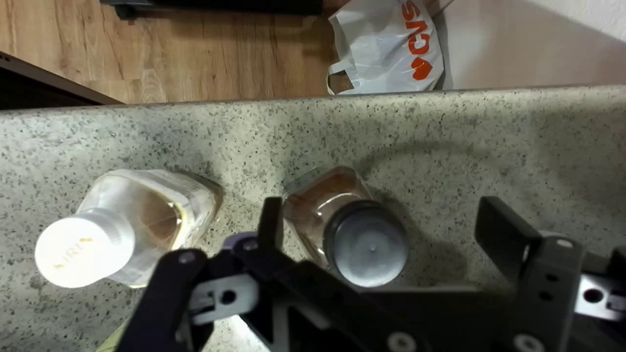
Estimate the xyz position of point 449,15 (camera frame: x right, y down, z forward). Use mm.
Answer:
(387, -464, 1034)

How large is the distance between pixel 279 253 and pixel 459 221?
338 millimetres

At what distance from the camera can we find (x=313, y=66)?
4.000 feet

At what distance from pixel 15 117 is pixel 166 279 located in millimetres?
354

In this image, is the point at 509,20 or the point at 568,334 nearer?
the point at 568,334

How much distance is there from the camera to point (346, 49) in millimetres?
1106

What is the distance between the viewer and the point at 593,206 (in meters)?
0.424

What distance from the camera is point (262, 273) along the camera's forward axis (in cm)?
10.1

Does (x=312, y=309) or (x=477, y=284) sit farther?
(x=477, y=284)

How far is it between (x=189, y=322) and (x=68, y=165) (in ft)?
1.102

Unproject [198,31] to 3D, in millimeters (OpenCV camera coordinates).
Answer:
(-378, -473, 1165)

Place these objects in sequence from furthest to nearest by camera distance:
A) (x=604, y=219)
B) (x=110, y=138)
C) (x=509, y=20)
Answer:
(x=509, y=20)
(x=604, y=219)
(x=110, y=138)

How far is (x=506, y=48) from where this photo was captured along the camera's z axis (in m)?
0.813

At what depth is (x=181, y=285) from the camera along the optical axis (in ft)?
0.314

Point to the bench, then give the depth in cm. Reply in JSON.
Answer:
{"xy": [440, 120], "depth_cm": 39.6}

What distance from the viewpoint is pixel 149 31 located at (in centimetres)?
114.6

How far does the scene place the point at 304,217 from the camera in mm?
236

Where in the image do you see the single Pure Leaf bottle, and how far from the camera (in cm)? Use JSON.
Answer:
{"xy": [323, 203], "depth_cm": 22.7}

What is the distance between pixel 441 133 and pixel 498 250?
10.78 inches
